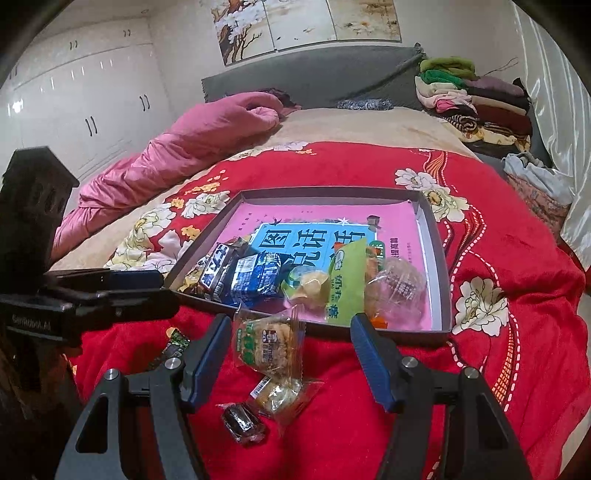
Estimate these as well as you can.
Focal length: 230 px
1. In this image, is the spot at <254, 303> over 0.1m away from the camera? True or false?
true
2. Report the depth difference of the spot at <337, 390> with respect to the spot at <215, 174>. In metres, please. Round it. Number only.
-0.41
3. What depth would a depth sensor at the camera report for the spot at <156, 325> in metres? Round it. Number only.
0.23
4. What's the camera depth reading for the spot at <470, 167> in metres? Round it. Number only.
0.40
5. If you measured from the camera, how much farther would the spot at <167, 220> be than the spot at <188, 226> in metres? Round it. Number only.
0.06
